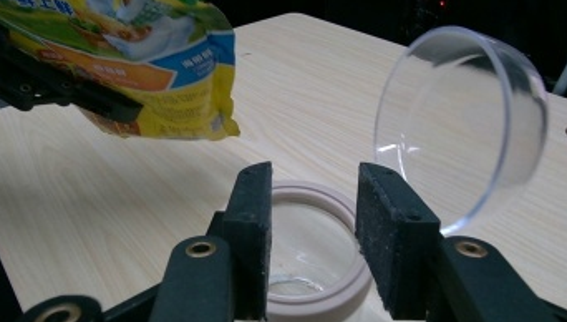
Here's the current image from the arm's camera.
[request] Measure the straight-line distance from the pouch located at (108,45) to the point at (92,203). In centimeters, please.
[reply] 17.5 centimeters
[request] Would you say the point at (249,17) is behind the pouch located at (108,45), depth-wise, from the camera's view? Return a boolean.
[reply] True
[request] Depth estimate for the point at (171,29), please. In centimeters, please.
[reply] 17.3 centimeters
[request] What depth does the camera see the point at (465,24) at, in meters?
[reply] 1.786 meters
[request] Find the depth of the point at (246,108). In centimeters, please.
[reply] 43.7 centimeters
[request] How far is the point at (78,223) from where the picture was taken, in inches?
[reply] 11.5 inches
